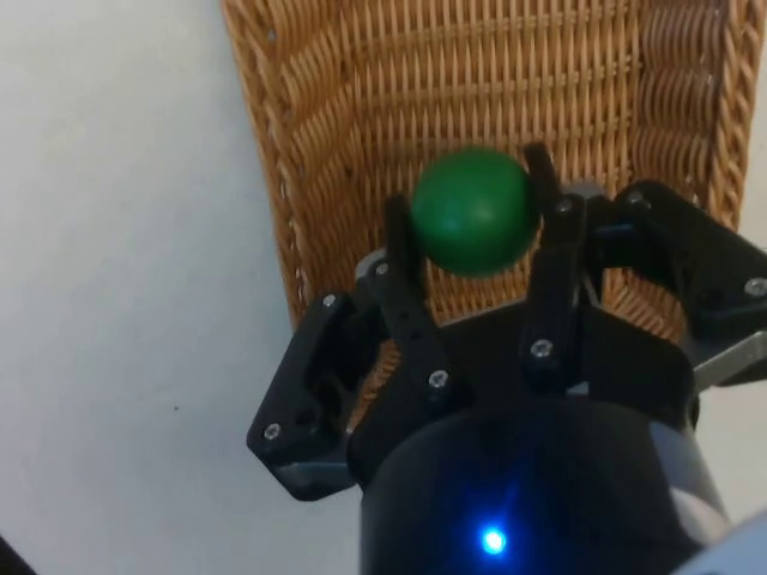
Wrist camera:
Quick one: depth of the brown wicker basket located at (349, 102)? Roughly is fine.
13 in.

